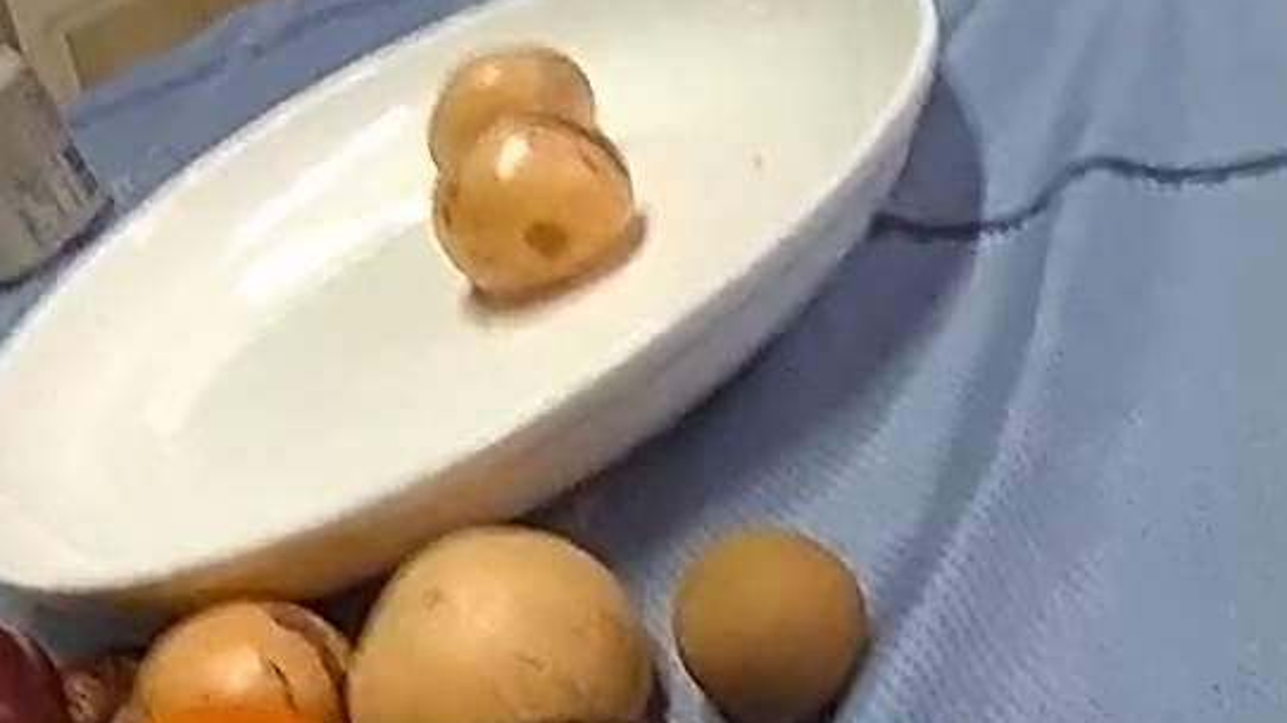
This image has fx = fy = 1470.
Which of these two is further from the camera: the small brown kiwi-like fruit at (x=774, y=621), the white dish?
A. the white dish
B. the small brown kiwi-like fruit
A
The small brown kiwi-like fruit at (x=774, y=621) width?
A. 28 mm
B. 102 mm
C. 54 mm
A
